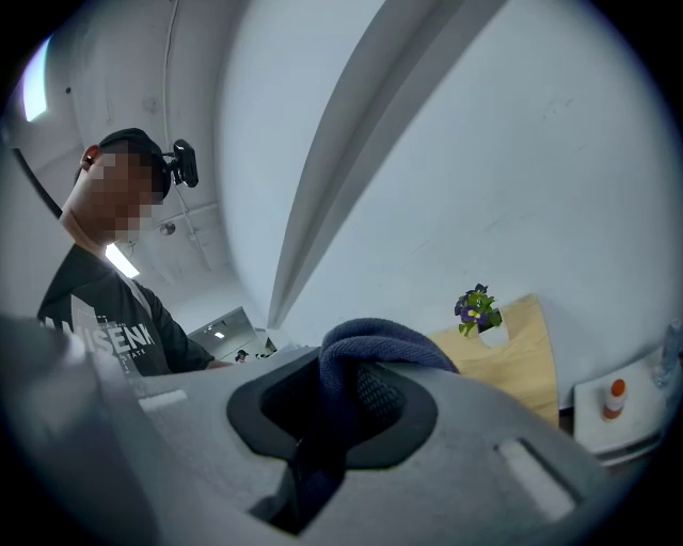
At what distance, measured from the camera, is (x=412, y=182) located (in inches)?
16.39

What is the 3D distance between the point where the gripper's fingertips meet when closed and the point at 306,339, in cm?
181.9

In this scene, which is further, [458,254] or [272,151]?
[272,151]

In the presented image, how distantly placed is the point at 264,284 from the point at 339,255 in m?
0.96

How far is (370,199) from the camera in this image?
53.8cm

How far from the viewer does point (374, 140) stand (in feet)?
1.41

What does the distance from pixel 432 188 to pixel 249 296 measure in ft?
9.87

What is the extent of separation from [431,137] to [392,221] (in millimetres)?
280

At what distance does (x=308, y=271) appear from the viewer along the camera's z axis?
104.9cm

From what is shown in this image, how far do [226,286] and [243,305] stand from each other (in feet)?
1.73

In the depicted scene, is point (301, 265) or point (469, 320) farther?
point (301, 265)

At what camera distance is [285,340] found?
100.55 inches

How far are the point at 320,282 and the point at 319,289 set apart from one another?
6.9cm

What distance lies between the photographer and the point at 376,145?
0.44 m

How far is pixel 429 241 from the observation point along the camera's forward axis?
0.45 meters

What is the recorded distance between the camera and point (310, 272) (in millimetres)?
1047

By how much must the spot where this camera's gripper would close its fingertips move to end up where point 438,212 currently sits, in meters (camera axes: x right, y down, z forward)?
(0.288, -0.214, 0.296)

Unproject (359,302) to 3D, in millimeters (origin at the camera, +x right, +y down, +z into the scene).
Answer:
(102, 169, 811)

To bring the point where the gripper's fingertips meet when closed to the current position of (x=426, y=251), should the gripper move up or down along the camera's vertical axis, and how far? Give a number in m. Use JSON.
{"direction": "up", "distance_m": 0.111}

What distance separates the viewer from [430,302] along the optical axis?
0.53 meters

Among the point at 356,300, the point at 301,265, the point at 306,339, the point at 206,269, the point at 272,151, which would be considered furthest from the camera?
the point at 206,269

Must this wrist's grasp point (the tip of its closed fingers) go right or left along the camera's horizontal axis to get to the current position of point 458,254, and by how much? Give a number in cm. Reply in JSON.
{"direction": "right", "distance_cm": 35.2}

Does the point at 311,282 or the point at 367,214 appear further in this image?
the point at 311,282

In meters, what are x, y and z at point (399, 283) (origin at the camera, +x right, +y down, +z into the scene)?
(0.231, 0.053, 0.592)

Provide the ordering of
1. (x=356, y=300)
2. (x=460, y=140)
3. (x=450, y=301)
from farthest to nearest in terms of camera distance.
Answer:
(x=356, y=300), (x=450, y=301), (x=460, y=140)

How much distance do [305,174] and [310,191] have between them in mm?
95

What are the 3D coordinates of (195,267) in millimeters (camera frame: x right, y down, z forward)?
(-2778, -41, 2521)
